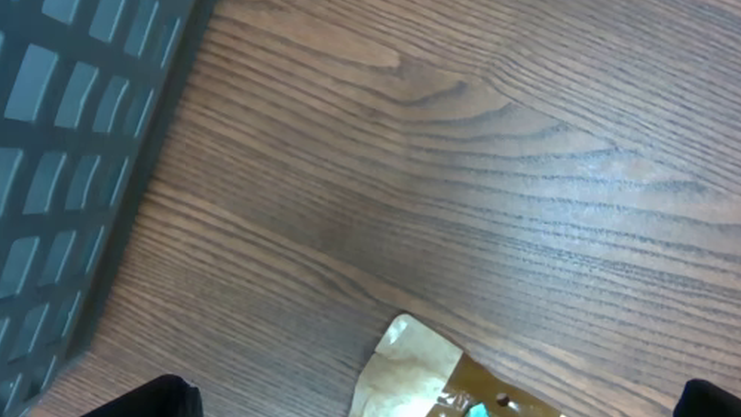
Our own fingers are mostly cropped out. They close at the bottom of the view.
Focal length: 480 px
The beige pouch near (425, 382): how far in front of the fingers, along the direction the hand points?
A. 5.2 inches B. 2.8 inches
A. 5.2 inches

